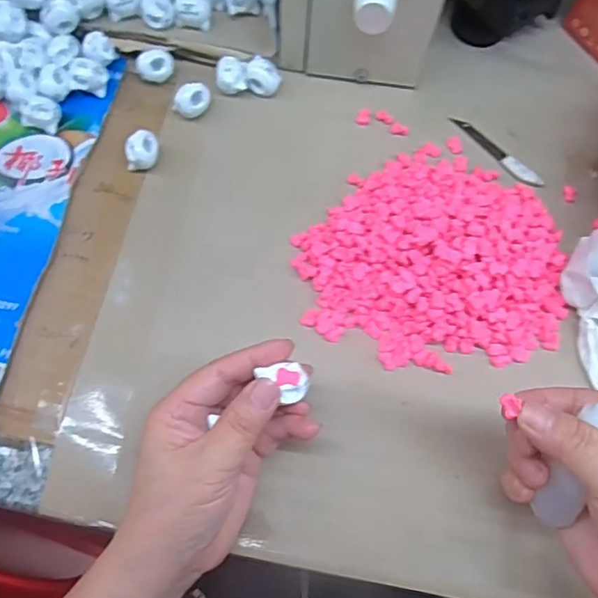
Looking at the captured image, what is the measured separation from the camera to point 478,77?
0.445m

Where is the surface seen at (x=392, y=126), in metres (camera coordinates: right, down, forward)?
(0.068, -0.125, 0.417)

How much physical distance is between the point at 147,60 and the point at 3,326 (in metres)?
0.216

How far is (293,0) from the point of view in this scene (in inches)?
15.21

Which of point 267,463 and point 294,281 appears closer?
point 267,463

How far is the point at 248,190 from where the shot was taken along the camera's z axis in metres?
0.401

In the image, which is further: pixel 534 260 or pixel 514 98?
pixel 514 98

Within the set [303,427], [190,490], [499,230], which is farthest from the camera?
[499,230]

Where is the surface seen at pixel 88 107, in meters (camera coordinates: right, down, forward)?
(-0.152, -0.136, 0.410)

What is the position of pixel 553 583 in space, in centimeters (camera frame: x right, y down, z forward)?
(13.9, 15.7, 29.0)

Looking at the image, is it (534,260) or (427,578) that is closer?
(427,578)

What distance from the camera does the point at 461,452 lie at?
1.058ft

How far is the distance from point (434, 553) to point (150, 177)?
0.307 metres

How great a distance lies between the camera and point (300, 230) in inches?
14.97

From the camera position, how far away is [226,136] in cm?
41.4

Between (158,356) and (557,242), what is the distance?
275mm

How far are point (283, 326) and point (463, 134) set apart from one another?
20.5cm

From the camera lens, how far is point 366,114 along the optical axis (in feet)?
1.374

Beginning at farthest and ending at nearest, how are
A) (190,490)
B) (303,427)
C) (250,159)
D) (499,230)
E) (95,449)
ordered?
(250,159), (499,230), (95,449), (303,427), (190,490)

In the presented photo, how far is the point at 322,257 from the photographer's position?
14.30 inches

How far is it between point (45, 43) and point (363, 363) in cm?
31.8

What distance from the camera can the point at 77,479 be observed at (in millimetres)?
310

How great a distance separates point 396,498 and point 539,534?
0.081 m
